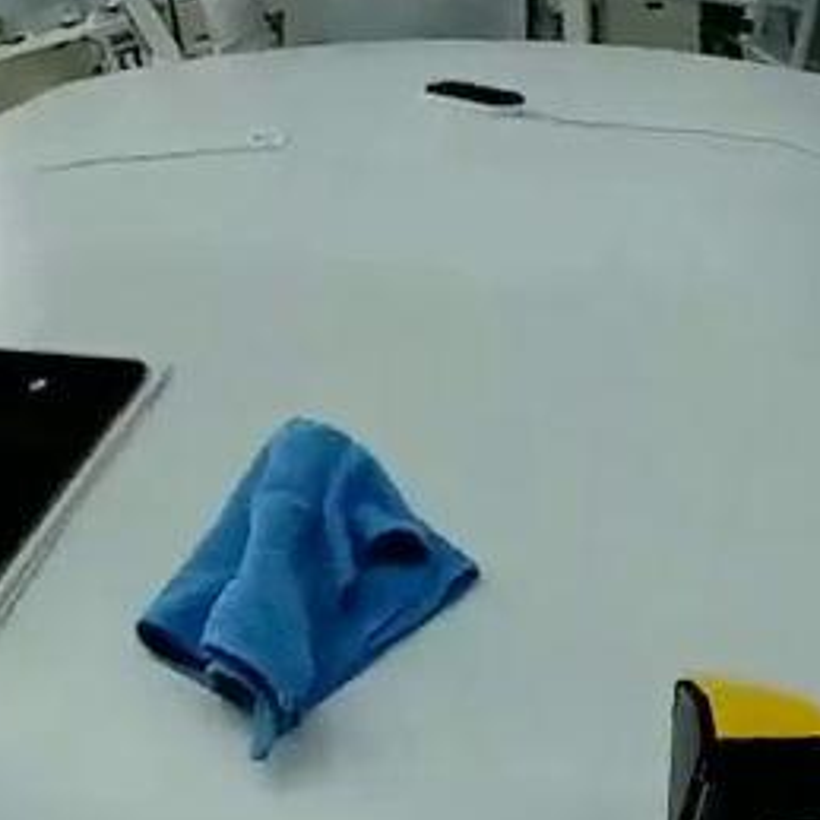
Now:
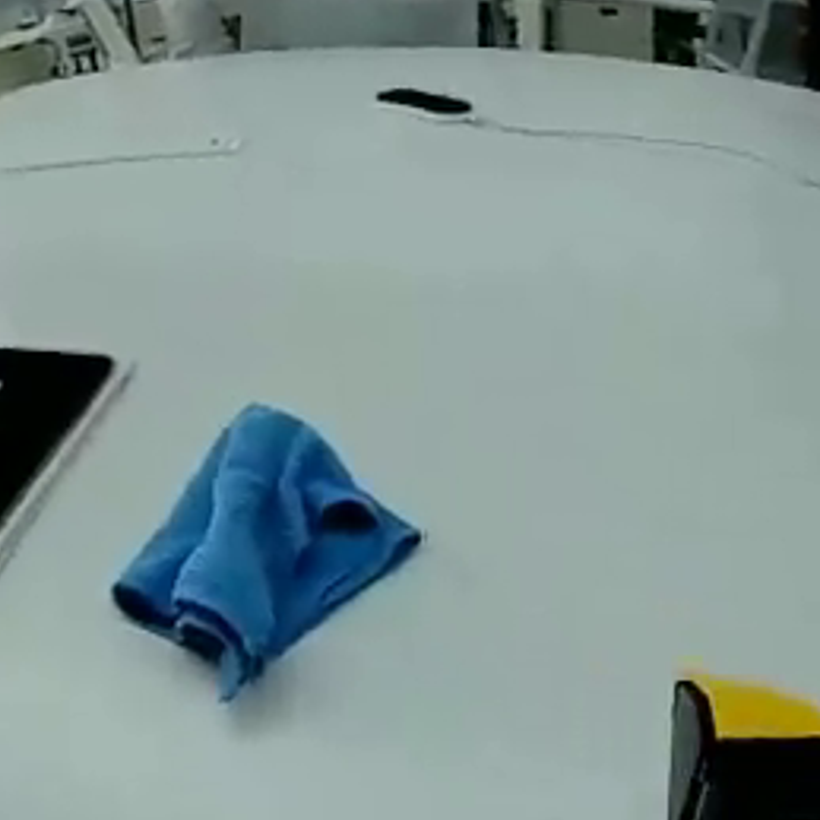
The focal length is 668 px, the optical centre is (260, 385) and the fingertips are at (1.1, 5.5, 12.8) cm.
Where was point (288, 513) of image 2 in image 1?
[332, 542]
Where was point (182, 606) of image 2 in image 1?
[211, 651]
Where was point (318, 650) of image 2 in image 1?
[362, 698]
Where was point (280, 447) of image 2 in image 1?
[325, 467]
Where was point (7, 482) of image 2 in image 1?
[32, 500]
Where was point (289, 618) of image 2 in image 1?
[332, 664]
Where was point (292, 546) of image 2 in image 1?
[336, 580]
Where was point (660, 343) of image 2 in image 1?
[724, 350]
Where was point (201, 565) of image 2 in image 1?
[233, 602]
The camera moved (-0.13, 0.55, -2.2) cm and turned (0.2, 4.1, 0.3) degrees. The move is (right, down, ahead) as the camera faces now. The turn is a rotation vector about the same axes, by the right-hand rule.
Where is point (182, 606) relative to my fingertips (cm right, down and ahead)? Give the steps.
In image 1: (211, 651)
Lens distortion: too large to triangulate
Estimated depth ≈ 18.4 cm
Right of the camera ≈ -2.3 cm
Down from the camera ≈ 6.4 cm
From the fingertips = (right, down, depth) - fingertips = (-2.3, 6.4, 18.4) - (1.1, 5.5, 12.8) = (-3.4, 0.9, 5.6) cm
Would closing now pinch that exact spot? no
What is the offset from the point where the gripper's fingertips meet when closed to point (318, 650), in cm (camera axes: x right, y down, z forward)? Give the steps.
In image 1: (362, 698)
Lens distortion: too large to triangulate
Estimated depth ≈ 19.4 cm
Right of the camera ≈ 1.8 cm
Down from the camera ≈ 8.2 cm
From the fingertips = (right, down, depth) - fingertips = (1.8, 8.2, 19.4) - (1.1, 5.5, 12.8) = (0.7, 2.7, 6.6) cm
Would closing now pinch that exact spot? no
